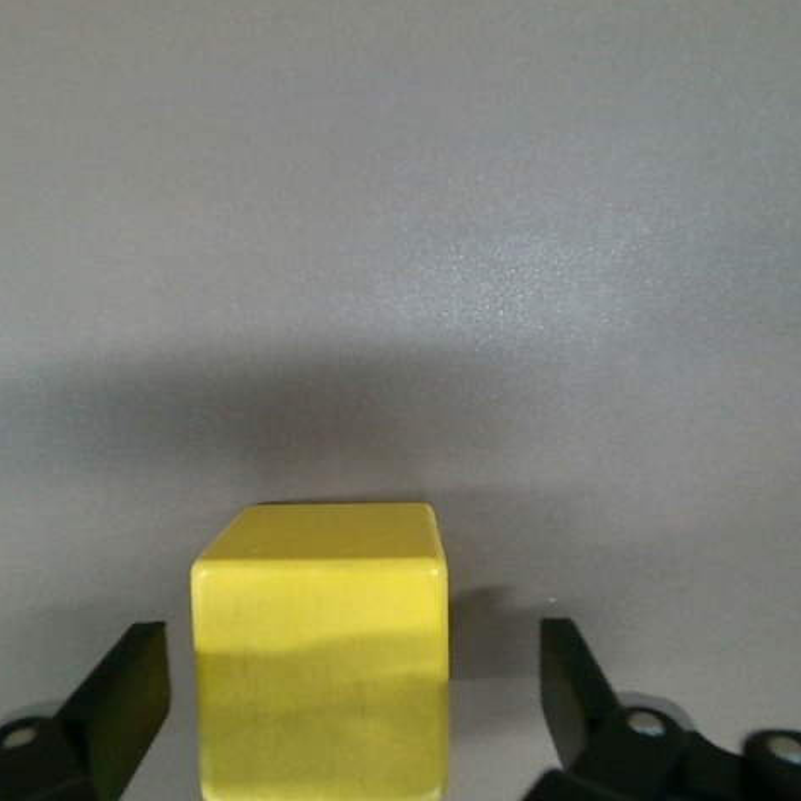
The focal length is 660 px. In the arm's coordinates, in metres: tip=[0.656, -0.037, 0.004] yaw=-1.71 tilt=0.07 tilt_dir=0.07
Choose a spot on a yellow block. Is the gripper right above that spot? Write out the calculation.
Yellow block: at (324, 650)
Where the gripper would land: (354, 634)
Gap right in the image: about -0.004 m
Gap up in the image: about 0.012 m (as if seen from straight overhead; perspective puts the point's pixel below the landing spot)
Image right, in the arm's axes = (cos(yaw), sin(yaw)) = (cos(-1.71), sin(-1.71)) = (-0.139, -0.990)
Image up, in the arm's axes = (-sin(yaw), cos(yaw)) = (0.990, -0.139)
Move = gap right * image right + gap up * image up = -0.004 * (-0.139, -0.990) + 0.012 * (0.990, -0.139) = (0.012, 0.002) m
Target = tip + move = (0.656, -0.037) + (0.012, 0.002) = (0.668, -0.035) m
Length of the move = sqrt(0.012^2 + 0.002^2) = 0.012 m
Lined up (within 0.02 m)? 0.012 < 0.02, so yes
